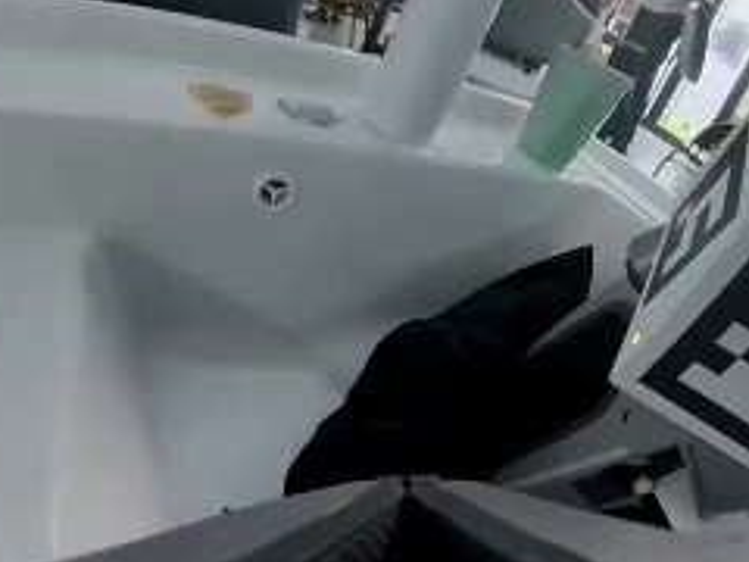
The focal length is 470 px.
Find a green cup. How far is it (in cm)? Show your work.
Position in the image: (578, 95)
Edge pixels: (543, 166), (594, 63)
Apparent size = √((594 - 543)² + (166 - 63)²) = 115 px
Real size ≈ 9.4 cm
Depth = focal length × real size / apparent size = 470 × 9.4 / 115 = 38.4 cm
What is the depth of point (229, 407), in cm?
26.3
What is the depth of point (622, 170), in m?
0.42
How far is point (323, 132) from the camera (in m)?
0.28
